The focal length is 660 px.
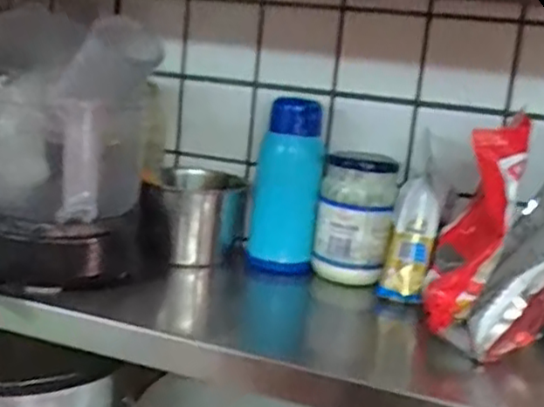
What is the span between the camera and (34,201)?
64.3 centimetres

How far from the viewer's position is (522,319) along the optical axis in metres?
0.589

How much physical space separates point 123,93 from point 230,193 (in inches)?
6.91

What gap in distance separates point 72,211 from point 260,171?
0.823ft

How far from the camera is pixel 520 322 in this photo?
1.931 feet

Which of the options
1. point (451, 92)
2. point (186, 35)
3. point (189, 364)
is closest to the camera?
point (189, 364)

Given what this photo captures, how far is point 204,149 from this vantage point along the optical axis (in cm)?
88.6

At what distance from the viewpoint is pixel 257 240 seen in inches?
31.14

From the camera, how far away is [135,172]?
650mm

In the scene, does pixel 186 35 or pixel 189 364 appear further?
pixel 186 35

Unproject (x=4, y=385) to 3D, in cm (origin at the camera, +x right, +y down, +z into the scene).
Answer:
(-27.3, 18.6, 68.3)

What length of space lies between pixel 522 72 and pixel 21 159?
53.3 cm

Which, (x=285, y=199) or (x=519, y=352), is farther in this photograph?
(x=285, y=199)

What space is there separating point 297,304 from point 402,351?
0.143 meters

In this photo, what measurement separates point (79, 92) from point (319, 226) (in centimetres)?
30.2

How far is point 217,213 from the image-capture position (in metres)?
0.775

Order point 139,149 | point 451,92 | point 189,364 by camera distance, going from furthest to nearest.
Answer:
point 451,92
point 139,149
point 189,364

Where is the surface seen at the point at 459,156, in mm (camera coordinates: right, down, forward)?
(214, -54, 749)

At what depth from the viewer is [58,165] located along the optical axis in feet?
2.046

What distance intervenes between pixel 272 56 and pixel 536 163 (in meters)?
0.338

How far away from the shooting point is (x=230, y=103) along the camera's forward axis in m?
0.852

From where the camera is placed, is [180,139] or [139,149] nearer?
[139,149]

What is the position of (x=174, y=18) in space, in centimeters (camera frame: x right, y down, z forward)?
(-12.0, -22.7, 81.4)
